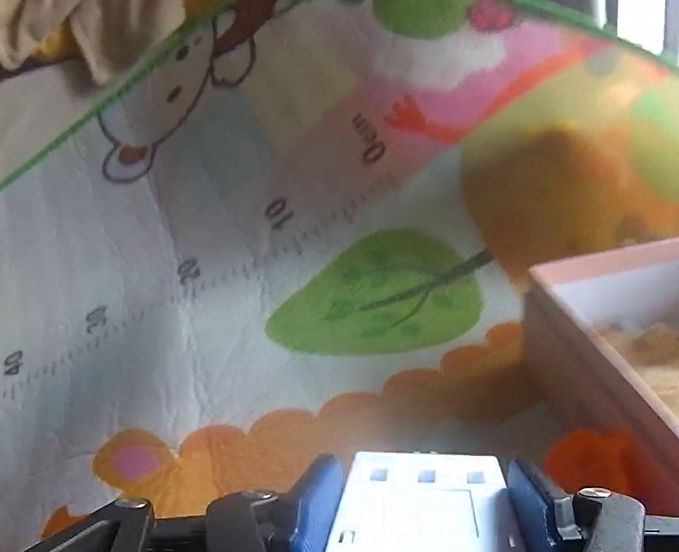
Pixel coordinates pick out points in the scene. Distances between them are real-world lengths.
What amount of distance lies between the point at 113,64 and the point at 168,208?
15.80 inches

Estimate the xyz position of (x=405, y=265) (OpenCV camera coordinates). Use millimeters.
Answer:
(52, -8, 456)

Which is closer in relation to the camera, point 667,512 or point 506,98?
point 667,512

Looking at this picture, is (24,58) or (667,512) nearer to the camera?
(667,512)

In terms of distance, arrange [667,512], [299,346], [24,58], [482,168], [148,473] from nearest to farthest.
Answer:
[667,512] → [148,473] → [299,346] → [482,168] → [24,58]

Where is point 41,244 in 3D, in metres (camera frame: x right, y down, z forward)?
(-0.334, -0.041, 0.581)

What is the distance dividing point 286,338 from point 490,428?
165 millimetres

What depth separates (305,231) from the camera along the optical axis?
504 millimetres

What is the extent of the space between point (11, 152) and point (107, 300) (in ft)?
1.565

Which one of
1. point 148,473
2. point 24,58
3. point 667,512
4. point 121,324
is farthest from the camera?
point 24,58

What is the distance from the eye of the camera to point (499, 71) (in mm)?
437

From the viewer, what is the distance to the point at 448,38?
45.8cm

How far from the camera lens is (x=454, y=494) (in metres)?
0.124

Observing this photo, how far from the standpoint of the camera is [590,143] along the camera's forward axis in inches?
15.96

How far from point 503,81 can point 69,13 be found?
688 mm

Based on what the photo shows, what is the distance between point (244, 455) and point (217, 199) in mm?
302

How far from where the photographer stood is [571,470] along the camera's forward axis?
0.233 meters

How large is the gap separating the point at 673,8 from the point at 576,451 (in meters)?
2.842

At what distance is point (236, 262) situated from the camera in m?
0.512

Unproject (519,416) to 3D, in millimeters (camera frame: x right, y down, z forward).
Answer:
(100, 79, 306)

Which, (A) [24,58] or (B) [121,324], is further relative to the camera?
(A) [24,58]

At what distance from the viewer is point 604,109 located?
0.407m

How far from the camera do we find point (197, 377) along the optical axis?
373mm
